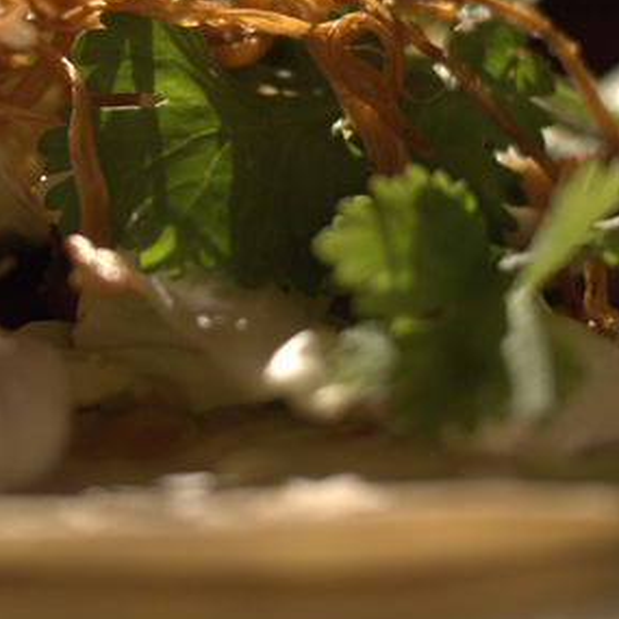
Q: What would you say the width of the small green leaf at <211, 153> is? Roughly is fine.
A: Roughly 3 cm
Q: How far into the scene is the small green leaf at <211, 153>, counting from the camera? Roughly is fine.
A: Roughly 20 cm
